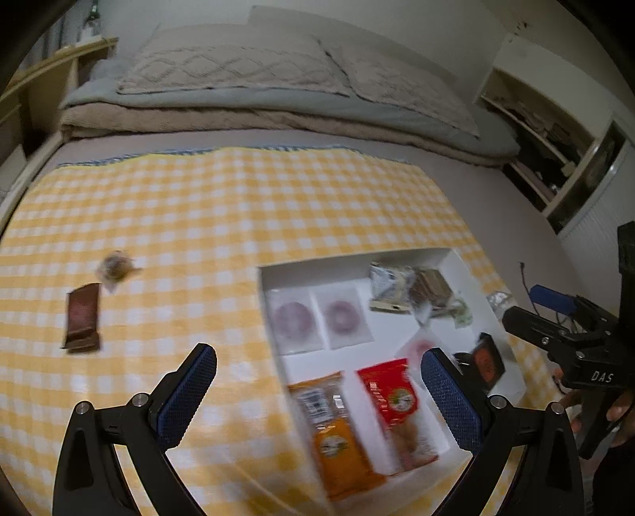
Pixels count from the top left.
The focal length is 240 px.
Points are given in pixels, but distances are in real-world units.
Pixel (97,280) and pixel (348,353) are 348mm apart.
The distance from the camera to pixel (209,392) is 235mm.
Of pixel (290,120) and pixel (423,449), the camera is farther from pixel (290,120).
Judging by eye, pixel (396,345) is 322mm from the camera.
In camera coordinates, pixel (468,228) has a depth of 559mm.
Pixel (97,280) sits 251mm from the camera.
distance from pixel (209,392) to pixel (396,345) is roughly 235mm
